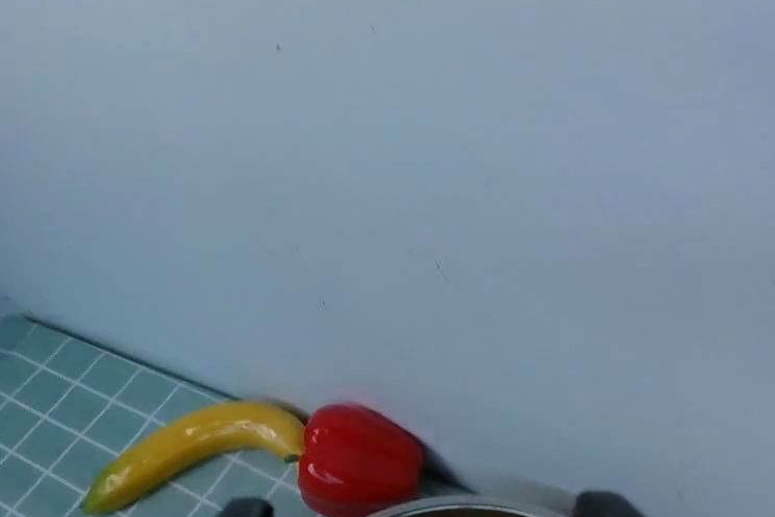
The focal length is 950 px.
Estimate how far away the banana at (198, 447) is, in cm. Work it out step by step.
Real span ≈ 16.0 cm
Edges: (98, 477), (297, 419)
Span in pixels = sqrt((297 - 98)^2 + (477 - 419)^2) = 207 px
Depth = focal length * real span / span in pixels = 950 * 16.0 / 207 = 73.4 cm
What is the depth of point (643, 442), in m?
0.507
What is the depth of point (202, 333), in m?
0.709
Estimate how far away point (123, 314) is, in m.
0.764
